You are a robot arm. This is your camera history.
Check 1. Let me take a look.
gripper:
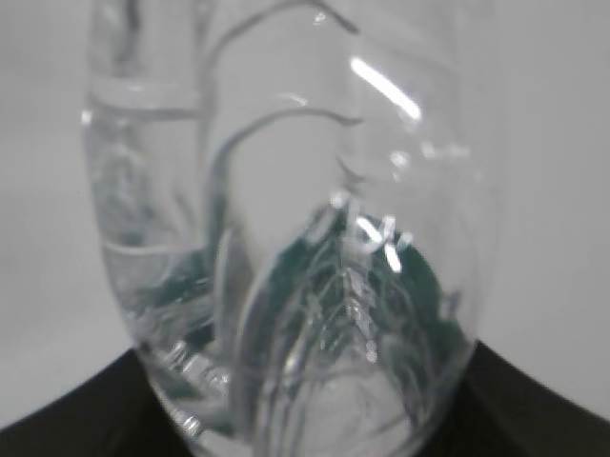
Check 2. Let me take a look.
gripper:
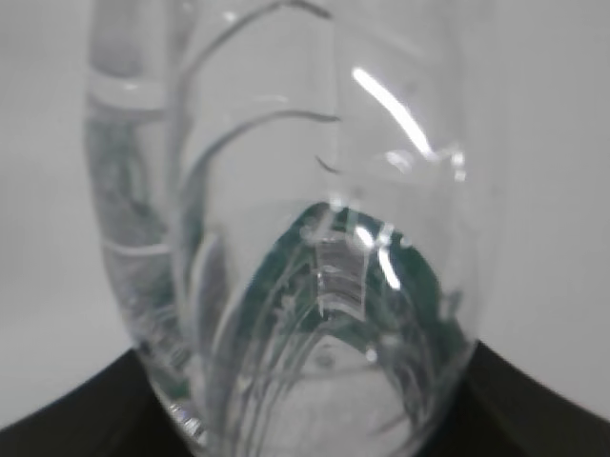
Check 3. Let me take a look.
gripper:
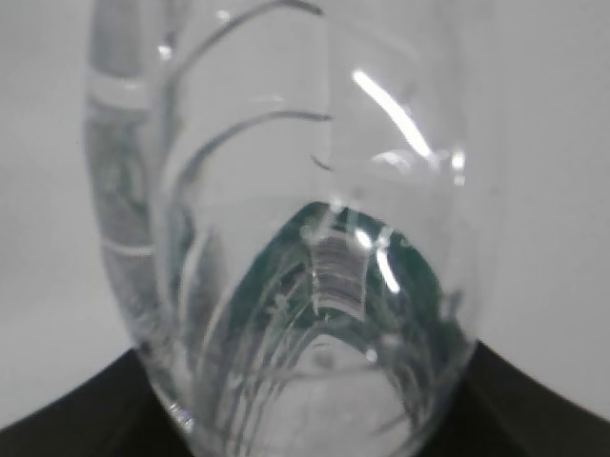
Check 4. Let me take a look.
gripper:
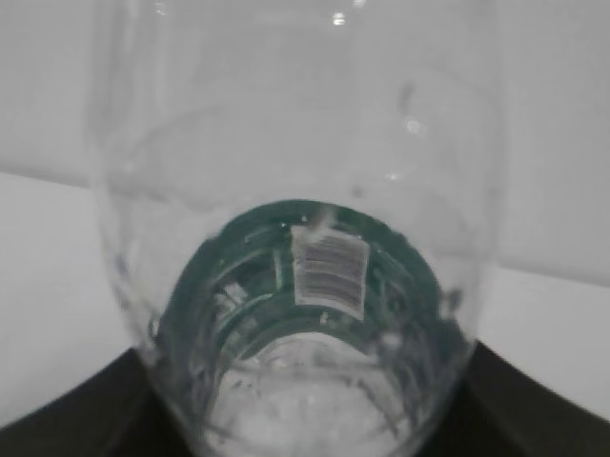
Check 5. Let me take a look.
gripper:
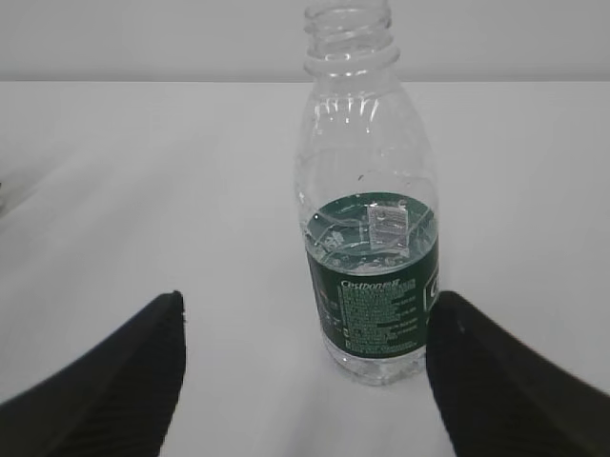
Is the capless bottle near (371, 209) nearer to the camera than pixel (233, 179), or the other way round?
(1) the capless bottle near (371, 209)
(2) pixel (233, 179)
(1) the capless bottle near (371, 209)
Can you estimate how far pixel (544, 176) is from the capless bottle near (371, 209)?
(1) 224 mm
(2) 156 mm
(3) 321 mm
(1) 224 mm
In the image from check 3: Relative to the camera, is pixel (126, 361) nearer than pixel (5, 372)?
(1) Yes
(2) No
(1) Yes
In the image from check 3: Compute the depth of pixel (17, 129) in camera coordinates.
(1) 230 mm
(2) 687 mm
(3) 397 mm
(1) 230 mm
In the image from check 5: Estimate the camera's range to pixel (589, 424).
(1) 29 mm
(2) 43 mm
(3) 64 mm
(3) 64 mm
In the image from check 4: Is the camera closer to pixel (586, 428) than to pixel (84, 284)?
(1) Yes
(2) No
(1) Yes
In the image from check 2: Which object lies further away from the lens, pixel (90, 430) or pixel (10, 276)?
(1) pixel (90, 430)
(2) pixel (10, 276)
(2) pixel (10, 276)
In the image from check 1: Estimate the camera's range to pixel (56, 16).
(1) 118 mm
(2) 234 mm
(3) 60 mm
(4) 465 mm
(2) 234 mm
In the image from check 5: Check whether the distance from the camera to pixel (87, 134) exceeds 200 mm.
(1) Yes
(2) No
(1) Yes
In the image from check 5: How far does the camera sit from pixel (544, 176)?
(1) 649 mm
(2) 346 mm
(2) 346 mm
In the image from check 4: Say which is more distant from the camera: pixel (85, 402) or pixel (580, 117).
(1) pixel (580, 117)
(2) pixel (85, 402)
(1) pixel (580, 117)
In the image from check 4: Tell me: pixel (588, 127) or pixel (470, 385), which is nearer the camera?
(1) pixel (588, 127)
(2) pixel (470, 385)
(2) pixel (470, 385)
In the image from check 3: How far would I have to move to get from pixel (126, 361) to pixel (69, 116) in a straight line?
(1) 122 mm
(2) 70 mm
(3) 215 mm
(3) 215 mm
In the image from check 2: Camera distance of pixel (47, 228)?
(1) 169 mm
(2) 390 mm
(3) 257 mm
(3) 257 mm
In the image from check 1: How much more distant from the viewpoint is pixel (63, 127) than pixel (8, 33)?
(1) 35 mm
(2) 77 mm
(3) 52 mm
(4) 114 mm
(1) 35 mm
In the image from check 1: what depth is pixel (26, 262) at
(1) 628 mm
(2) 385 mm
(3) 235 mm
(3) 235 mm
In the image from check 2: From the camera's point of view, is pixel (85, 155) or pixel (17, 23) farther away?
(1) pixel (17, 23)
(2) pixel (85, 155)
(2) pixel (85, 155)
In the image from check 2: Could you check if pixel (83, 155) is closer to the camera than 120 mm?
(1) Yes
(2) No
(2) No
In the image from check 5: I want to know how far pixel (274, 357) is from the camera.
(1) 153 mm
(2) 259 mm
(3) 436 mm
(2) 259 mm
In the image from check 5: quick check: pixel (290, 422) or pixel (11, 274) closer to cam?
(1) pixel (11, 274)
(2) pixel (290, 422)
(2) pixel (290, 422)
